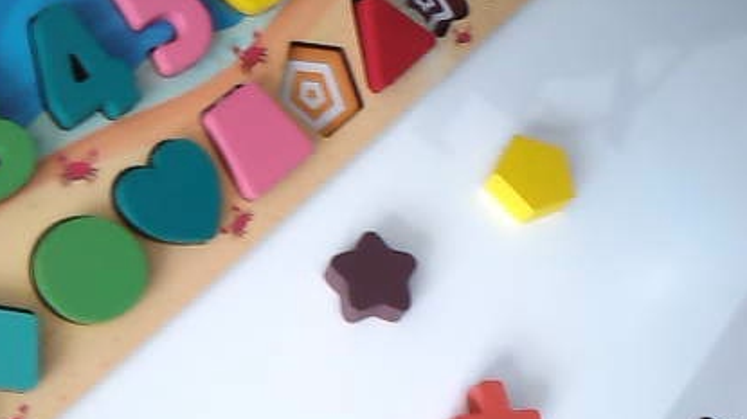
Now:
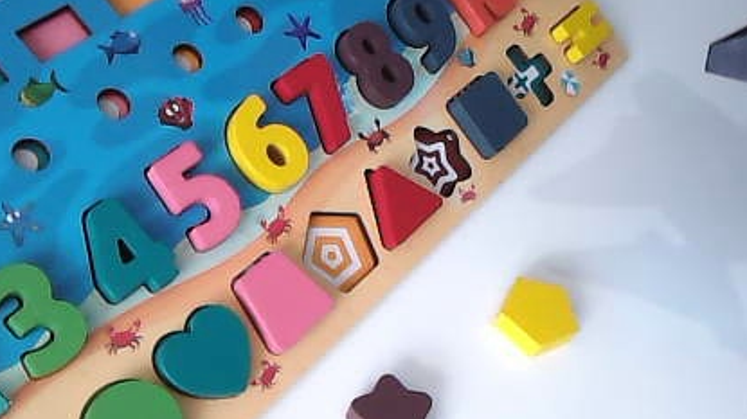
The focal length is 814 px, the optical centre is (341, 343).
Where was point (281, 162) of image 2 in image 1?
out of view
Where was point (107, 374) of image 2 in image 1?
[60, 209]
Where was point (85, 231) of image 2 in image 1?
[32, 41]
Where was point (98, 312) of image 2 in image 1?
[48, 137]
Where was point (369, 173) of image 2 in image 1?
[357, 1]
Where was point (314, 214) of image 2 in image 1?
[293, 44]
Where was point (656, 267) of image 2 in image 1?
[659, 132]
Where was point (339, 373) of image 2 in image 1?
[317, 226]
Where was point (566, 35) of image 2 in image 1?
out of view
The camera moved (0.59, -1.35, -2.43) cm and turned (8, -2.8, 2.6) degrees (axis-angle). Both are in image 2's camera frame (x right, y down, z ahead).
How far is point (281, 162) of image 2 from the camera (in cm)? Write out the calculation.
Same point in image 1: out of view, so can't triangulate
Estimated depth ≈ 34.4 cm
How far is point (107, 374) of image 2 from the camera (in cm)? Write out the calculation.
Same point in image 1: (60, 209)
Lens distortion: small
With the camera's turn undone = (60, 209) rotated by (-8, 2.8, -2.6) degrees = (104, 337)
Disparity in y = 337 − 374 = -37 px
Pixels from centre = 337 − 343 = -6 px
Depth = (focal length × move down − pixels from centre × move ahead) / disparity = (814 × (-1.35) − (-6) × (-2.43)) / (-37) = (-1098.9 − 14.58) / (-37) = -1113.48 / (-37) = 30.1 cm
